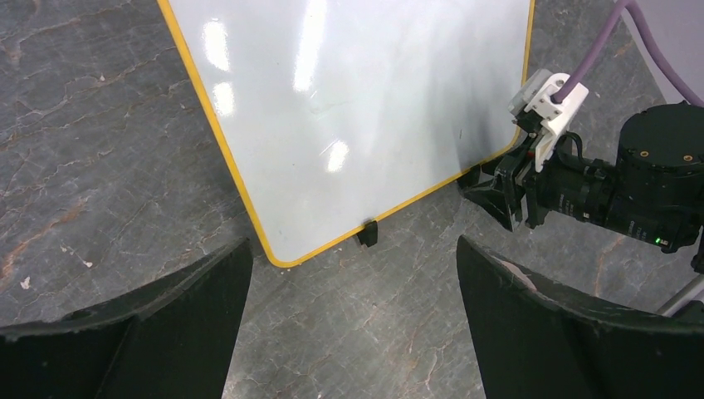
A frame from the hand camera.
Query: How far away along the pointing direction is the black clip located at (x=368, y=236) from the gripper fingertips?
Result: 0.137 metres
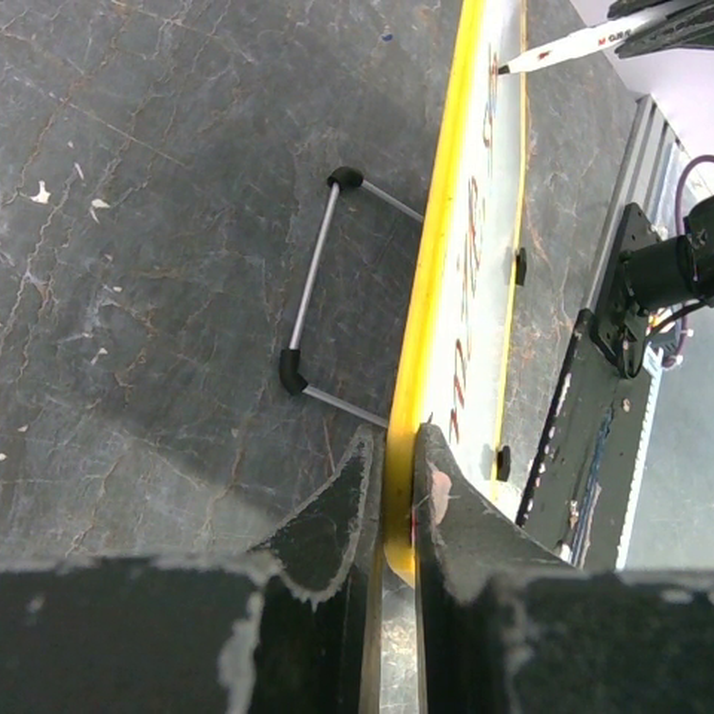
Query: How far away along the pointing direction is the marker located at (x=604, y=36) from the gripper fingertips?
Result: 0.194 metres
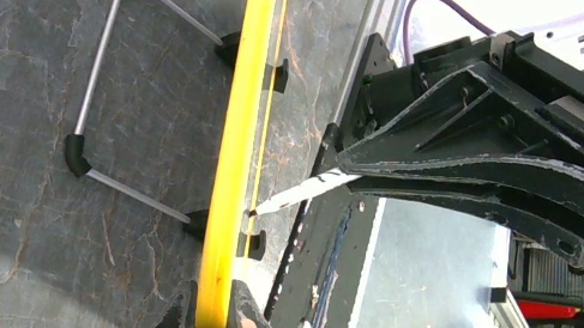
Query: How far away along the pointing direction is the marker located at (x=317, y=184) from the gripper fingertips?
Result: 0.116 metres
